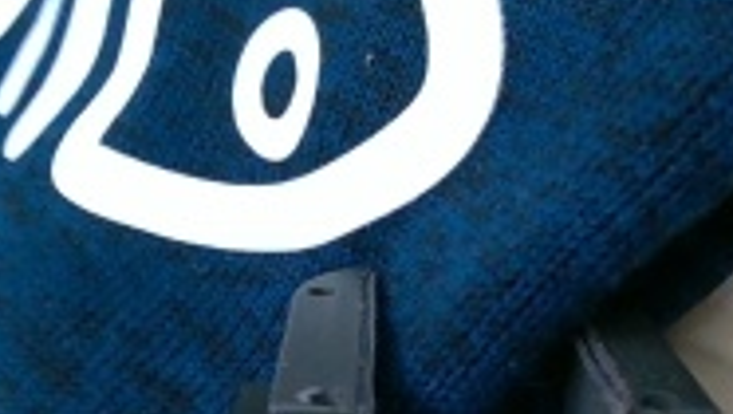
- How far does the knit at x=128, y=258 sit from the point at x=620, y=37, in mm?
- Roughly 68 mm.
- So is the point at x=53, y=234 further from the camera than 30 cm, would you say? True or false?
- False
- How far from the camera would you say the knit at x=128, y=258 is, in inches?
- 4.5 in from the camera.
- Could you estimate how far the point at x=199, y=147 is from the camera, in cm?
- 11.5 cm from the camera.
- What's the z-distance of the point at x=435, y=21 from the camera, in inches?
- Close to 3.8 in.
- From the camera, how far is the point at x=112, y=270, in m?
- Roughly 0.115 m from the viewpoint.
